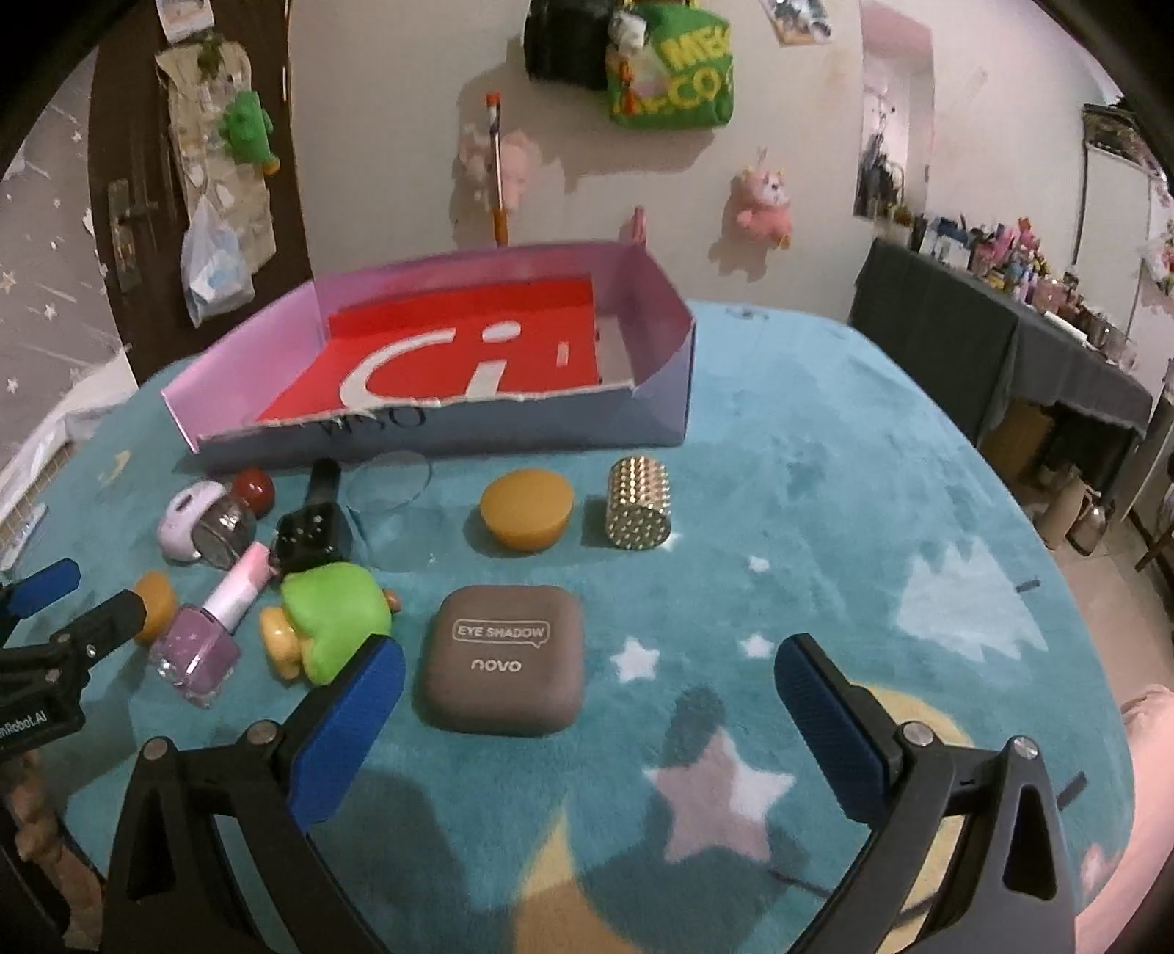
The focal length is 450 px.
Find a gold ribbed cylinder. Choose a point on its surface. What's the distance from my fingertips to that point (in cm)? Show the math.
Where the fingertips would meet: at (591, 633), depth ~ 12.9 cm
Gold ribbed cylinder: at (637, 481), depth ~ 17.1 cm
Forward = object depth - fingertip depth = 17.1 - 12.9 = 4.2 cm
Right of the fingertips ~ 1.8 cm
Down from the fingertips ~ -4.7 cm
Total distance = sqrt(forward**2 + right**2 + down**2) = sqrt(4.2**2 + 1.8**2 + (-4.7)**2) = 6.6 cm
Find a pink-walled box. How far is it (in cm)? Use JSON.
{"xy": [218, 402], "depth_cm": 23.0}
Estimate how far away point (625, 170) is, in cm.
98.3
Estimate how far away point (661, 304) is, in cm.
25.4
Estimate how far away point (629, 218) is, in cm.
108.3
